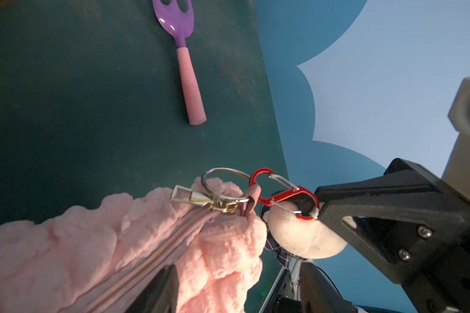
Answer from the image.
Prompt: What move in the gripper's own frame would carry the fingertips to the purple-and-pink toy fork near (175, 20)?
Response: 86mm to the left, 106mm up and 265mm forward to reach the purple-and-pink toy fork near (175, 20).

